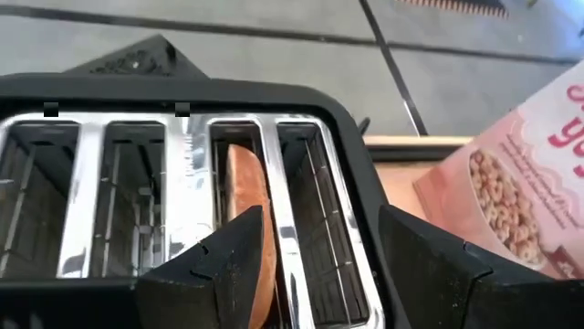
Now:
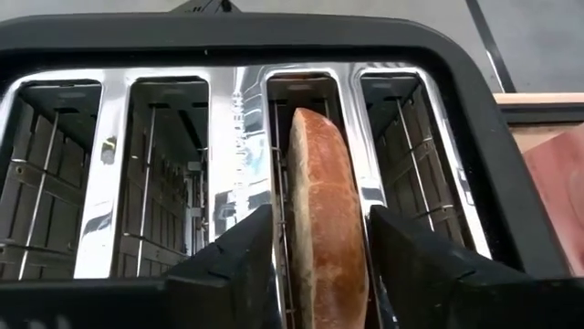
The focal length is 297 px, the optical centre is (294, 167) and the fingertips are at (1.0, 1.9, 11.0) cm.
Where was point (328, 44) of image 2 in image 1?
[253, 101]
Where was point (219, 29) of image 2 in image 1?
[174, 88]
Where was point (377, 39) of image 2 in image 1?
[288, 99]
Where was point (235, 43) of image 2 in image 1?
[186, 98]
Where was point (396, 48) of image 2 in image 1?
[301, 106]
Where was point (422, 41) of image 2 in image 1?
[319, 101]
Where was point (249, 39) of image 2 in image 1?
[197, 96]
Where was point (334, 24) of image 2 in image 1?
[258, 87]
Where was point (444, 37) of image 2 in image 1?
[333, 100]
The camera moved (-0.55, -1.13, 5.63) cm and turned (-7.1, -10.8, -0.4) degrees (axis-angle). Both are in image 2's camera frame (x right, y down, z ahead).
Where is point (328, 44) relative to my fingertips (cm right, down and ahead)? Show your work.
In image 1: (253, 101)
Lens distortion: small
With the camera's turn undone = (253, 101) rotated by (7.1, 10.8, 0.4) degrees = (309, 62)
Disparity in x = 309 − 328 = -19 px
Pixels from centre = 309 − 294 = 15 px
Depth = (focal length × move right − pixels from centre × move ahead) / disparity = (297 × (-0.55) − 15 × 5.63) / (-19) = (-163.35 − 84.45) / (-19) = -247.8 / (-19) = 13.0 cm
Right of the camera = (x − centre x) × depth / focal length = (328 − 294) × 13.0 / 297 = 1.5 cm
Down from the camera = (y − centre y) × depth / focal length = (44 − 167) × 13.0 / 297 = -5.4 cm
From the fingertips = (right, down, depth) − fingertips = (1.5, -5.4, 13.0) − (1.0, 1.9, 11.0) = (0.5, -7.3, 2.0) cm
Between the fingers? no
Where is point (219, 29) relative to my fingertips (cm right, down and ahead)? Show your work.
In image 1: (174, 88)
Lens distortion: small
With the camera's turn undone = (174, 88) rotated by (7.1, 10.8, 0.4) degrees = (232, 52)
Disparity in y = 52 − 29 = 23 px
Pixels from centre = 52 − 167 = -115 px
Depth = (focal length × move down − pixels from centre × move ahead) / disparity = (297 × (-1.13) − (-115) × 5.63) / 23 = (-335.61 − (-647.45)) / 23 = 311.84 / 23 = 13.6 cm
Right of the camera = (x − centre x) × depth / focal length = (219 − 294) × 13.6 / 297 = -3.4 cm
Down from the camera = (y − centre y) × depth / focal length = (29 − 167) × 13.6 / 297 = -6.3 cm
From the fingertips = (right, down, depth) − fingertips = (-3.4, -6.3, 13.6) − (1.0, 1.9, 11.0) = (-4.4, -8.2, 2.6) cm
Between the fingers? no
